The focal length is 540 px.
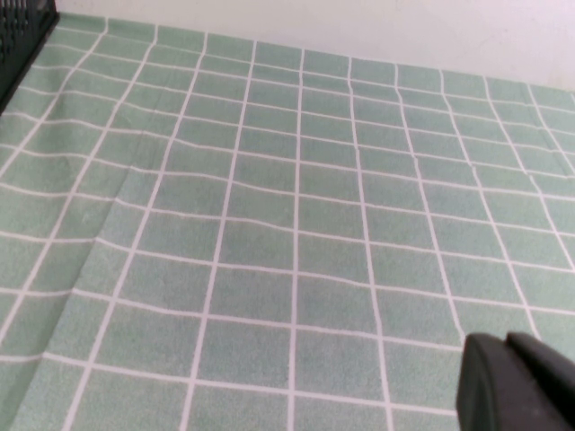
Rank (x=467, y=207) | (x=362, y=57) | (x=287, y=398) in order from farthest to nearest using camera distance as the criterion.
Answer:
1. (x=362, y=57)
2. (x=467, y=207)
3. (x=287, y=398)

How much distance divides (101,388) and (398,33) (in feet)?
1.686

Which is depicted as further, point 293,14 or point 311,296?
point 293,14

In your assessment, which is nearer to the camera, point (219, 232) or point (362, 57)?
point (219, 232)

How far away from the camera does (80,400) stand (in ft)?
0.897

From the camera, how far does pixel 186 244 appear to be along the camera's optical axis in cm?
36.6

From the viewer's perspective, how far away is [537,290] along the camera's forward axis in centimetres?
39.4

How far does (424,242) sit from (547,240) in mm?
110

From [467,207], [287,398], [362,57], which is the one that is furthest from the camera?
[362,57]

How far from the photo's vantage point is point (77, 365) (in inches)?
11.30

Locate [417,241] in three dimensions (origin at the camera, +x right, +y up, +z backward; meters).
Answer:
(0.104, -0.015, -0.412)

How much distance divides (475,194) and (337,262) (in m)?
0.167

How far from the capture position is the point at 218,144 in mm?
460

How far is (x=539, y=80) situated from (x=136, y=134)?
503mm

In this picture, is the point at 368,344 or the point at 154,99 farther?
the point at 154,99

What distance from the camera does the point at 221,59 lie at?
574 millimetres

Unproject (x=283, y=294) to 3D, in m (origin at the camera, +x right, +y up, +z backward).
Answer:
(0.002, -0.047, -0.350)

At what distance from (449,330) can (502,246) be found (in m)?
0.110

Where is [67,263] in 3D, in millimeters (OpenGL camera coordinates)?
(-131, -26, -336)

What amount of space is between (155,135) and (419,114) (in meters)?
0.271

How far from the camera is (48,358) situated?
287 millimetres

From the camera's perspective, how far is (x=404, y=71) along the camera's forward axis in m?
0.631

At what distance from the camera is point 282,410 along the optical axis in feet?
0.950
